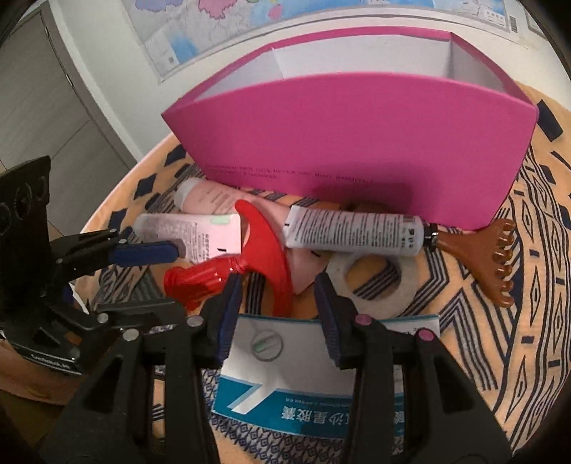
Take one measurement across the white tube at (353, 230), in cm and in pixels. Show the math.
Actual span ≈ 2.4 cm
Endpoints: (351, 252), (355, 212)
Apparent span = √((355 - 351)² + (252 - 212)²) = 40 px
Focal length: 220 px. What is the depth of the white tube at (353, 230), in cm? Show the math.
Depth = focal length × actual span / apparent span = 220 × 2.4 / 40 = 13.2 cm
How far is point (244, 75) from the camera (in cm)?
25.9
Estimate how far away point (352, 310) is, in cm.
8.3
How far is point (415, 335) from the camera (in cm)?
6.3
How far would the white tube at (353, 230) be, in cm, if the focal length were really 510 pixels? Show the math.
Depth = focal length × actual span / apparent span = 510 × 2.4 / 40 = 30.6 cm
